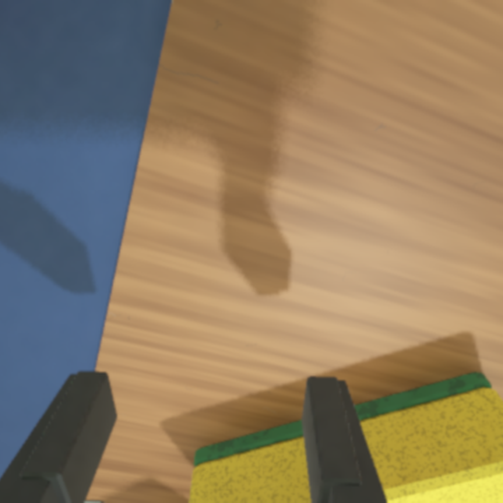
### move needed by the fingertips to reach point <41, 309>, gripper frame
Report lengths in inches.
To land the fingertips on point <41, 309>, translate the gripper 2.1 inches to the left, 0.2 inches up and 1.1 inches forward.

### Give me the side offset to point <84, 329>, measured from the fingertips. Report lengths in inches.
The TCP must translate sideways to align with point <84, 329>, by 1.7 inches to the left.

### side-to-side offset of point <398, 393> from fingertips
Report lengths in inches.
In the left-right direction, point <398, 393> is displaced from the claw by 2.4 inches to the right.

